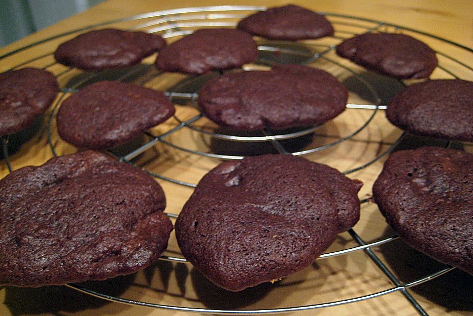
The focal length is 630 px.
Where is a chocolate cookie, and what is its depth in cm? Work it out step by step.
Pixel: (264, 218)
Endpoints: (180, 245), (358, 188)
Size in pixels = √((358 - 180)² + (245 - 188)²) = 187 px
Actual size ≈ 7.6 cm
Distance from the camera = focal length × actual size / size in pixels = 630 × 7.6 / 187 = 25.6 cm
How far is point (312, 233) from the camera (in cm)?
24.7
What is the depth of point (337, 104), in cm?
33.2
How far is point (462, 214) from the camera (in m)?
0.247
